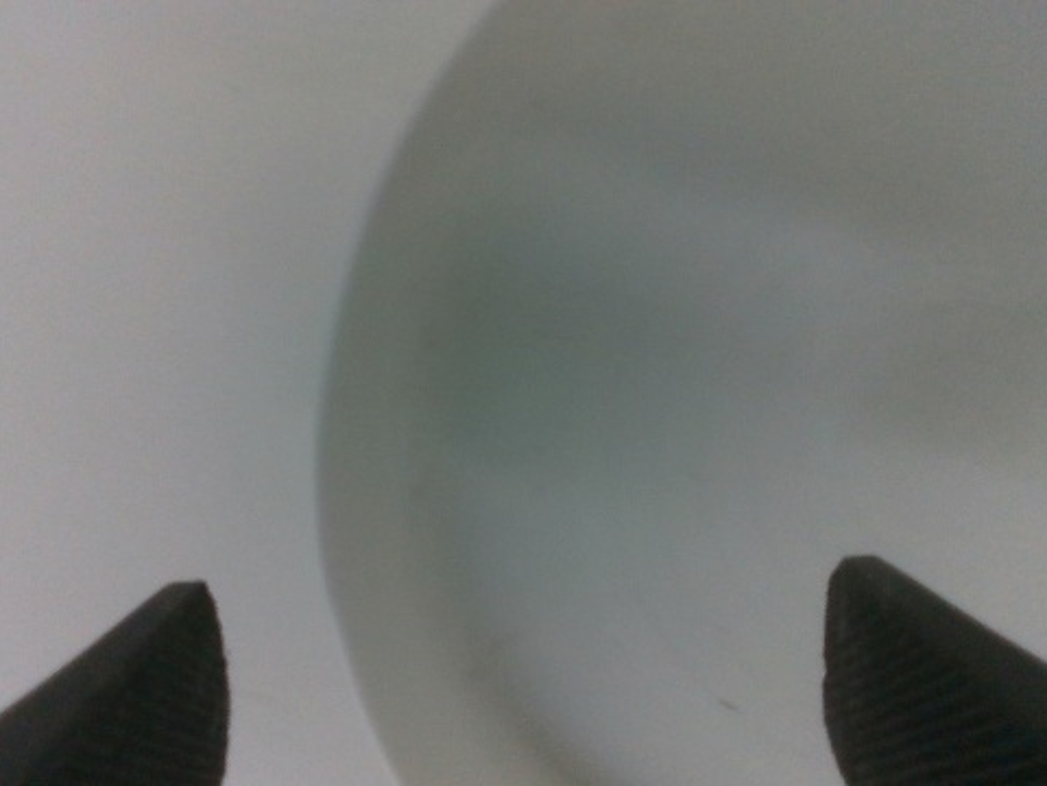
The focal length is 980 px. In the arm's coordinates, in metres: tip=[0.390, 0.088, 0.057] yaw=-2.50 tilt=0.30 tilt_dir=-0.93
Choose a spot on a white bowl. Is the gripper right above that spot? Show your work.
White bowl: at (771, 317)
Where the gripper would land: (535, 563)
Error right in the picture ≈ 0.038 m
Error up in the picture ≈ 0.037 m
Picture right, in the arm's axes = (cos(yaw), sin(yaw)) = (cos(-2.50), sin(-2.50)) = (-0.801, -0.598)
Picture up, in the arm's axes = (-sin(yaw), cos(yaw)) = (0.598, -0.801)
Move = error right · picture right + error up · picture up = 0.038 · (-0.801, -0.598) + 0.037 · (0.598, -0.801) = (-0.008, -0.052) m
Target = tip + move = (0.390, 0.088) + (-0.008, -0.052) = (0.382, 0.036) m
Length of the move = √((-0.008)² + (-0.052)²) = 0.053 m
Lined up (within 0.02 m)? 0.053 ≥ 0.02, so no
